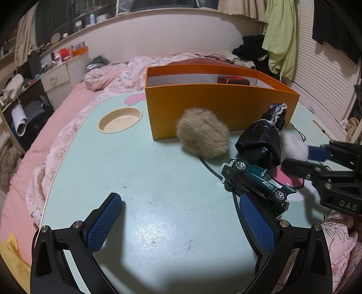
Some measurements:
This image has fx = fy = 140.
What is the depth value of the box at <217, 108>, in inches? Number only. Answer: 5.8
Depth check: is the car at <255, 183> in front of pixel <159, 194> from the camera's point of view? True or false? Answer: true
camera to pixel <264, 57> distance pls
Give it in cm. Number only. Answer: 84.6
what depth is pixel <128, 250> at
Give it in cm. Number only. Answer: 8.2
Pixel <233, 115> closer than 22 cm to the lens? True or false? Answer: true
